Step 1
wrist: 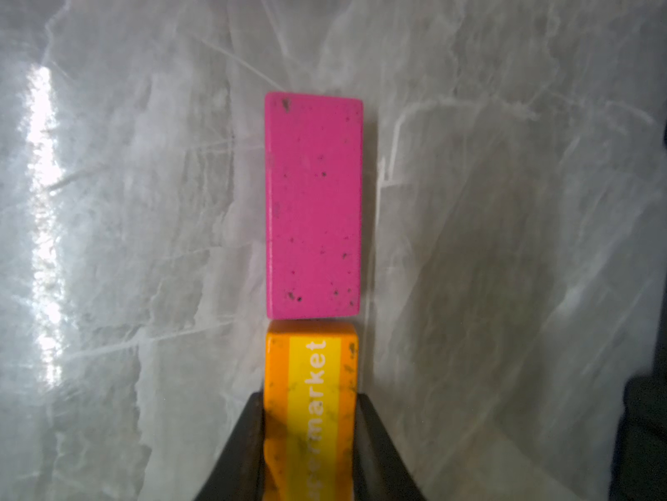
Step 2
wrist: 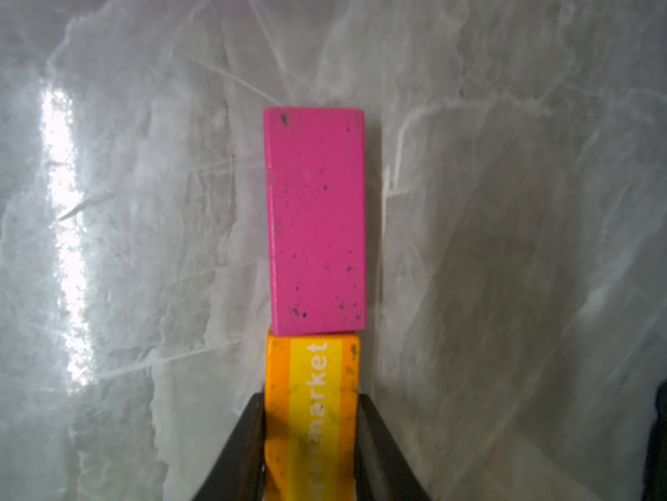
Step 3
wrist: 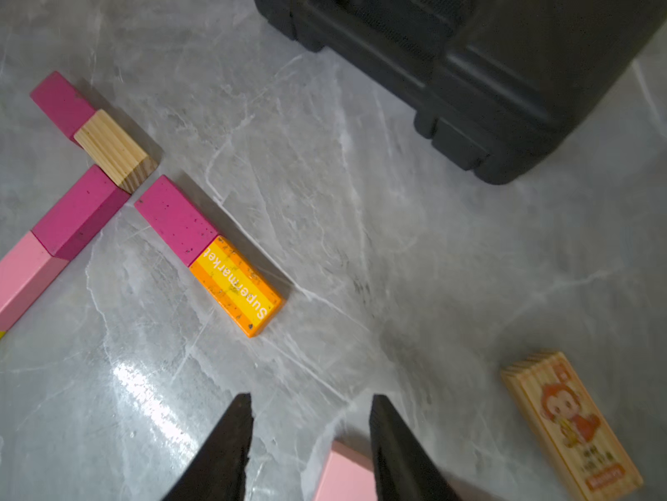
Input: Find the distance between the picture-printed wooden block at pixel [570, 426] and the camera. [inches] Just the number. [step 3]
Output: 5.8
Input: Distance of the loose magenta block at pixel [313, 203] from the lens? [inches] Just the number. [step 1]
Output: 3.1
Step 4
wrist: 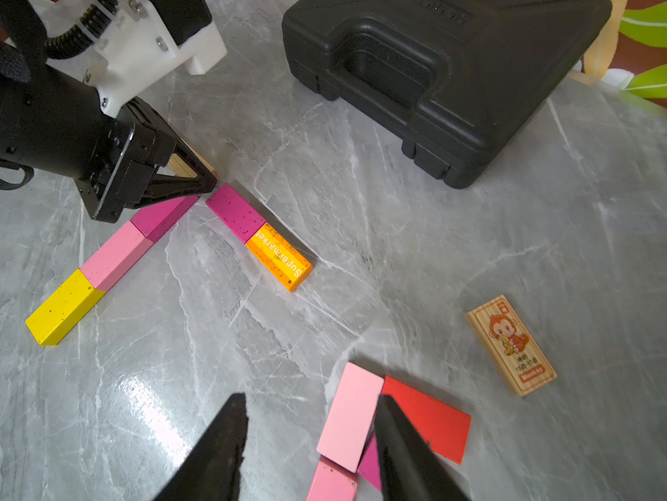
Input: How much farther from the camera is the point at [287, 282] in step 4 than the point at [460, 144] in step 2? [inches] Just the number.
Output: 5.1
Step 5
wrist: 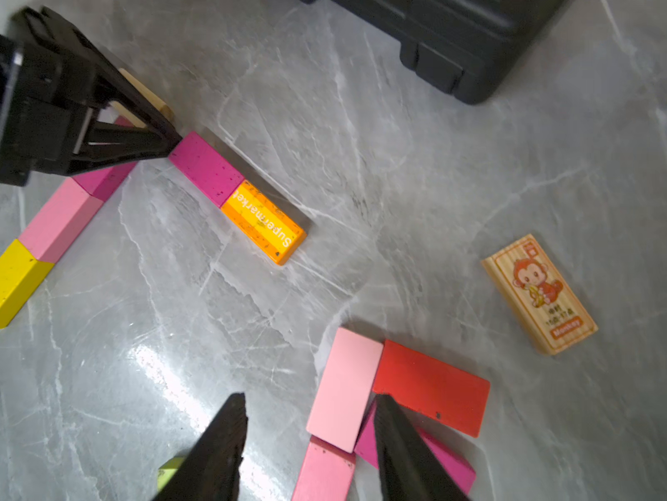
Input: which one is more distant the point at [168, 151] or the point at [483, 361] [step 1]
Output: point at [483, 361]
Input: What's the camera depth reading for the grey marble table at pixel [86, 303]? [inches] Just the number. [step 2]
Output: 3.2
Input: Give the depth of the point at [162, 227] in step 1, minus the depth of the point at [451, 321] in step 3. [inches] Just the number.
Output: -3.6
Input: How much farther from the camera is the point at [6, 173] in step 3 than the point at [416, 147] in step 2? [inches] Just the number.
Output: 4.1
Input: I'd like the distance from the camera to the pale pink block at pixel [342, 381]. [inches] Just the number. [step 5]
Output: 6.8
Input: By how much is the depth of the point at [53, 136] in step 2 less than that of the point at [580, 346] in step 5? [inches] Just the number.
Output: 4.2
